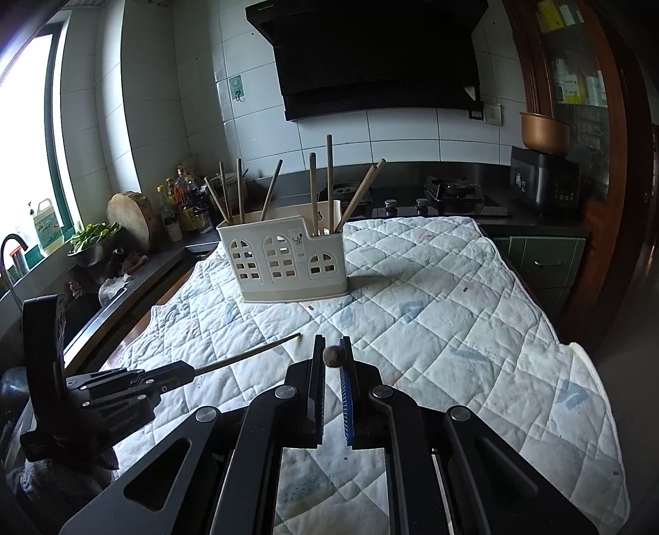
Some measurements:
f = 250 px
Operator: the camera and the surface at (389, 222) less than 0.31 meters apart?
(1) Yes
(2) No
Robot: (2)
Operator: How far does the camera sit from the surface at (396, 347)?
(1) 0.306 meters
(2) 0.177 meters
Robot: (1)
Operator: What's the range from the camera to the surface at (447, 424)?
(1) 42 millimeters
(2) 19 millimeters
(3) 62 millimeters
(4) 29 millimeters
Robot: (3)
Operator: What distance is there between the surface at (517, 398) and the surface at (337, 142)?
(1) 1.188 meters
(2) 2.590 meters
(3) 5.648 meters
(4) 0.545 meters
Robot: (1)
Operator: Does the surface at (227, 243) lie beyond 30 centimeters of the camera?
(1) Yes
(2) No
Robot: (1)
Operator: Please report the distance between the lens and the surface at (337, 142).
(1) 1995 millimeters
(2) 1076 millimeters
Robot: (2)
